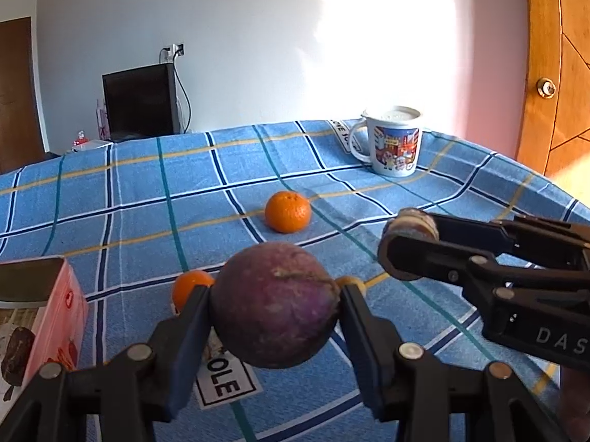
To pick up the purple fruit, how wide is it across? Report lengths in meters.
0.045

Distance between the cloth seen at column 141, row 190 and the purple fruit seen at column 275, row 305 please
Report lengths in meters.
0.343

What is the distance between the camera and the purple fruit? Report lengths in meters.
0.095

